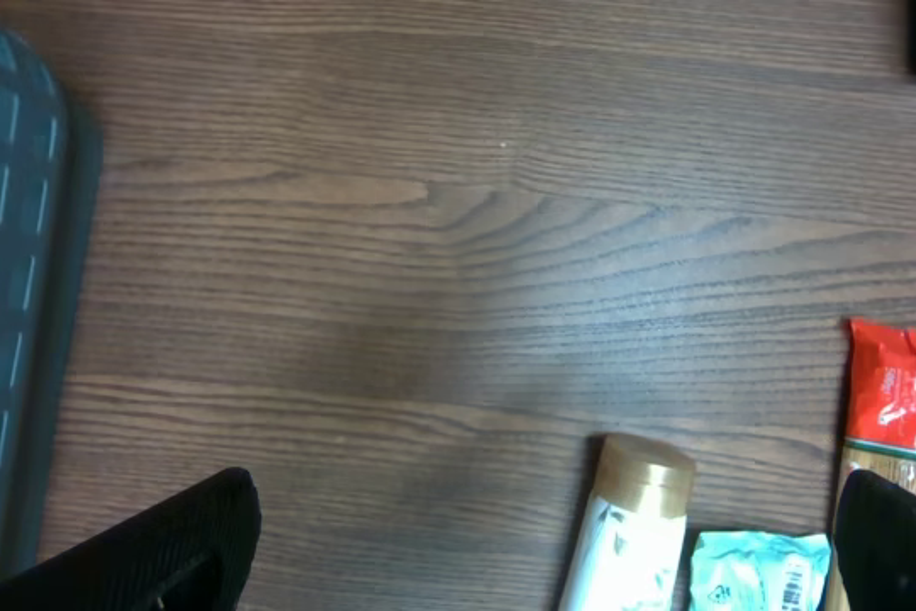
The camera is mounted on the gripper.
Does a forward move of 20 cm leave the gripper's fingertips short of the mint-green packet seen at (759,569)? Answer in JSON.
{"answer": false}

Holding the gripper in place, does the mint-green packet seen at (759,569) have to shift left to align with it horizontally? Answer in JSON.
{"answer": true}

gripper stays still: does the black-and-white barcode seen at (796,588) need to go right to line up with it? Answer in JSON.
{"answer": false}

